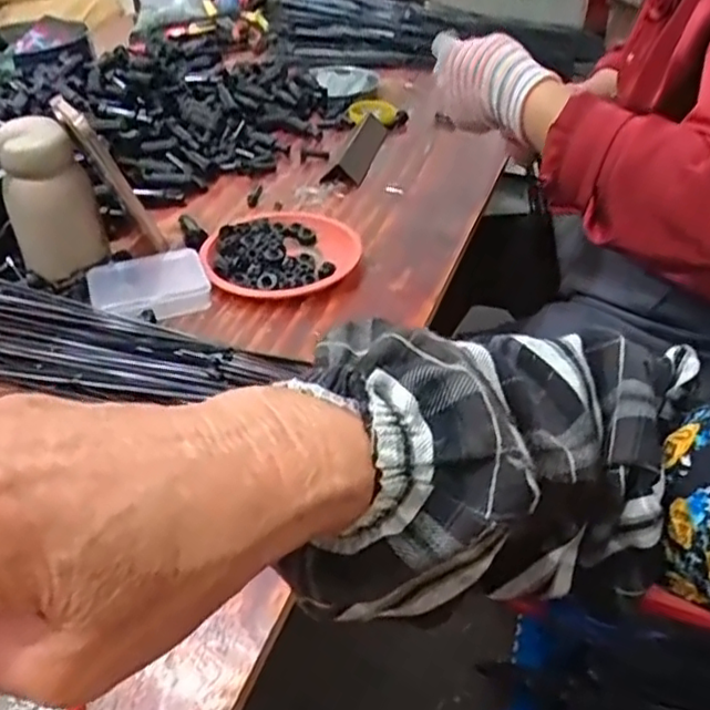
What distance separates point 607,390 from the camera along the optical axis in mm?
287

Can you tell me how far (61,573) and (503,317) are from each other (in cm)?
108.0

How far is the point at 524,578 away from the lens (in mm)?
284

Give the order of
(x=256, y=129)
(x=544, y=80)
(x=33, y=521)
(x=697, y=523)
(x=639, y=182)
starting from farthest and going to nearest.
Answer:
(x=256, y=129) > (x=544, y=80) > (x=639, y=182) > (x=697, y=523) > (x=33, y=521)

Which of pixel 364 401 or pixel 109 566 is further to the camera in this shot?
pixel 364 401

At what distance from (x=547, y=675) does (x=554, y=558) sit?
923mm

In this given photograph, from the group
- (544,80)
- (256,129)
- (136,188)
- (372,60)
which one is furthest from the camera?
(372,60)

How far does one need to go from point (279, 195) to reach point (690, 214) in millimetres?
464

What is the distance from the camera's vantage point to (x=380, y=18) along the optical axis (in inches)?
49.70

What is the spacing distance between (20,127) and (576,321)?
2.113 ft

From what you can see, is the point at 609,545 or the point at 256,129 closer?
the point at 609,545

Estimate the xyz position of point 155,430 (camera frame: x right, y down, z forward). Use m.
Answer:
(-0.052, 0.020, 0.182)

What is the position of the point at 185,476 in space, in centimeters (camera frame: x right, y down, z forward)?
(-4.1, 3.0, 17.1)

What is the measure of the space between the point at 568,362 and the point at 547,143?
36.2cm

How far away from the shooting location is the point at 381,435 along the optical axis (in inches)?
8.28

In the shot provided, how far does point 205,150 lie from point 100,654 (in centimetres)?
83.7

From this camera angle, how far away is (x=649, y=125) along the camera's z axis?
0.53 m

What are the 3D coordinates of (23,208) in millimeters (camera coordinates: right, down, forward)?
(-301, -133, 641)

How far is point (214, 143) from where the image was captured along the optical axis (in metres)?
0.93

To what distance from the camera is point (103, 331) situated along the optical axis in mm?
587

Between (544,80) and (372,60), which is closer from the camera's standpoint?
(544,80)

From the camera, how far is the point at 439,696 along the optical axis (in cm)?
109.9

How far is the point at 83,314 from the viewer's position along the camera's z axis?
23.90 inches
